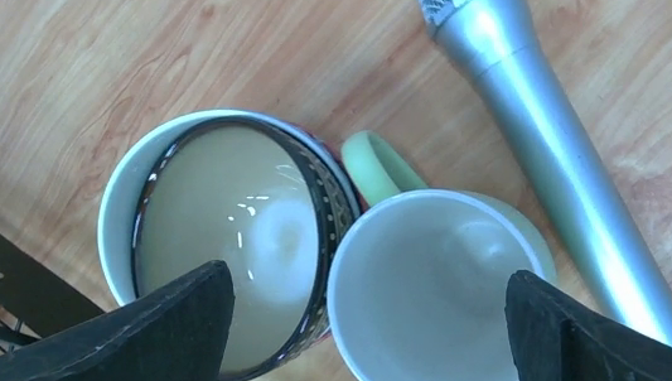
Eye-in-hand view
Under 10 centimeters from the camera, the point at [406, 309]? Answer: no
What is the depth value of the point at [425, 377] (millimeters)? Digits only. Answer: 208
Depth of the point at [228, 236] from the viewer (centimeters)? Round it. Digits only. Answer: 28
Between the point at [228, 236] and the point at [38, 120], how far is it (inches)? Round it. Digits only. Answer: 9
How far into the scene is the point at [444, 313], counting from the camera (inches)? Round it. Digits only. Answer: 10
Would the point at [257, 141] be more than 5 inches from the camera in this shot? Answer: yes
